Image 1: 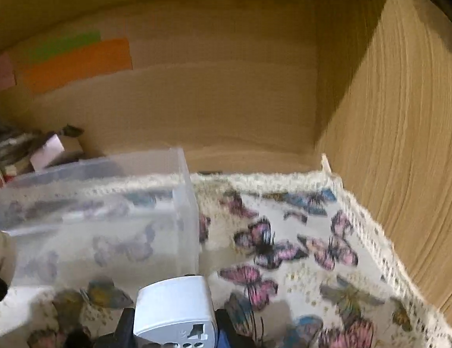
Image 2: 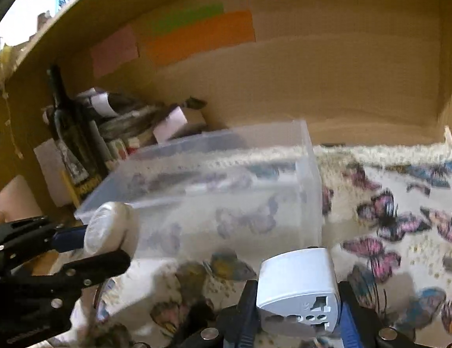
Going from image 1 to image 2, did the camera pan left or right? left
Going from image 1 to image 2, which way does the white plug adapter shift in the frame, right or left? right
